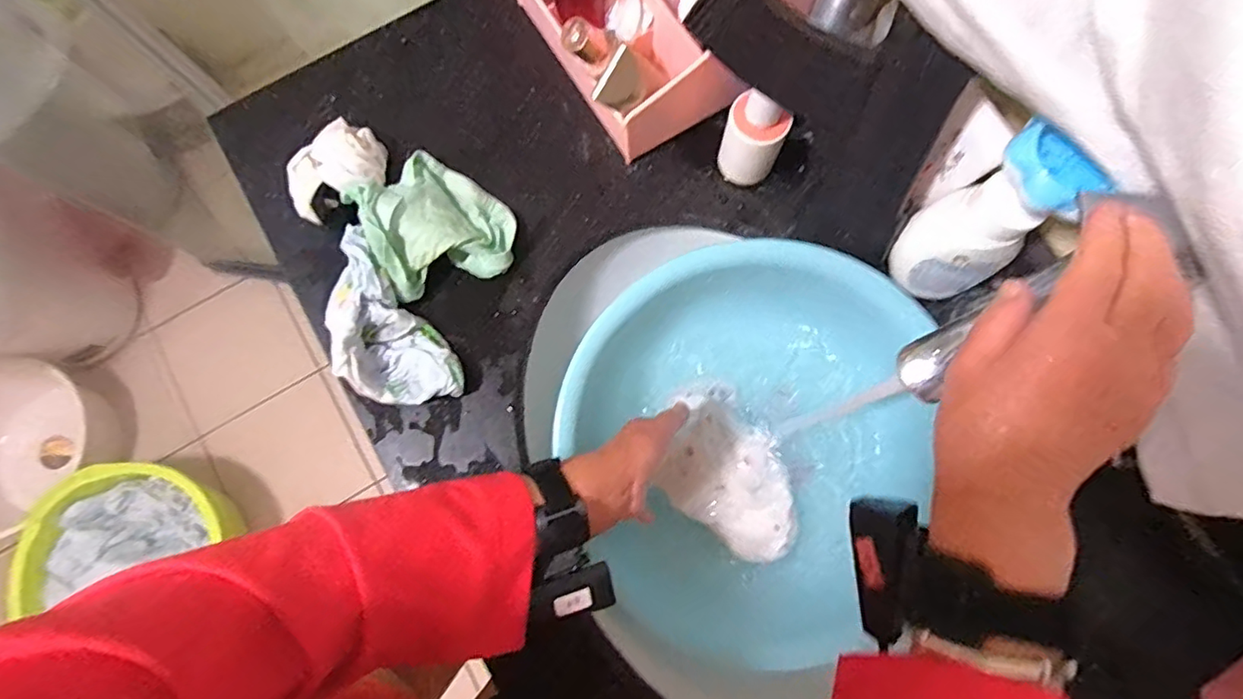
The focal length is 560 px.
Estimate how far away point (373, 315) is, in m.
0.454
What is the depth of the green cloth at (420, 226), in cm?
49.6
